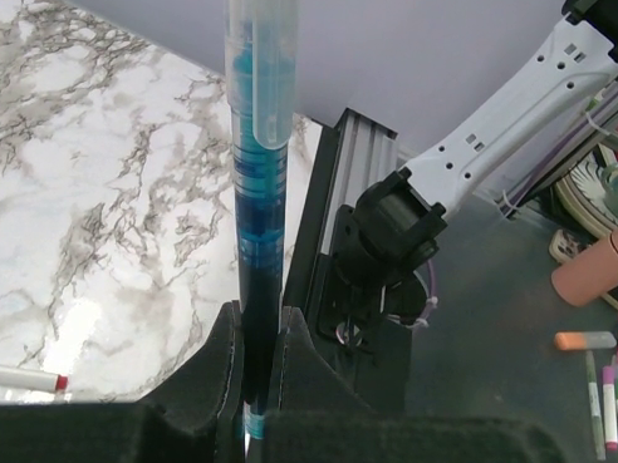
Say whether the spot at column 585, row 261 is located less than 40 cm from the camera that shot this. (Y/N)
N
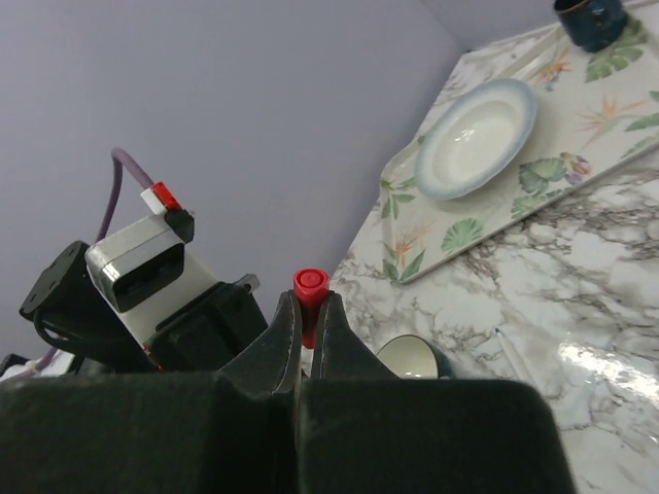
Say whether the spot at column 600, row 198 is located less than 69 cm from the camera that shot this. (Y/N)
Y
